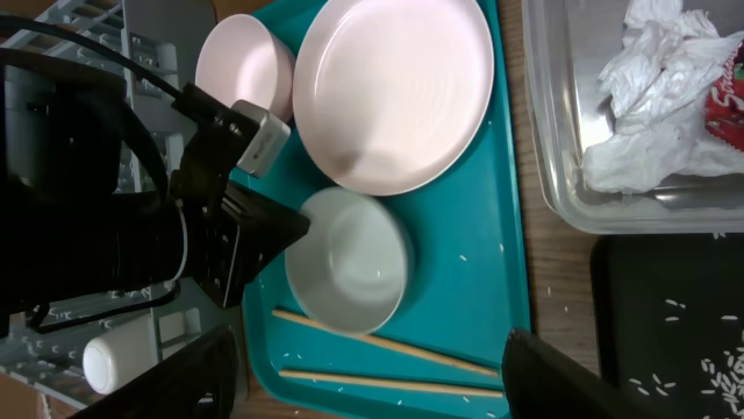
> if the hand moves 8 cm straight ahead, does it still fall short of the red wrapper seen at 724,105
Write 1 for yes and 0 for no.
1
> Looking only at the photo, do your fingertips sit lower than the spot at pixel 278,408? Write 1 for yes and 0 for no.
0
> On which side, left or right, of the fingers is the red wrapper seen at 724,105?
right
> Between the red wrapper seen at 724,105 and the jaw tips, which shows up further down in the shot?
the jaw tips
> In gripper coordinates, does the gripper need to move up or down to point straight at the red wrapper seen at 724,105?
up
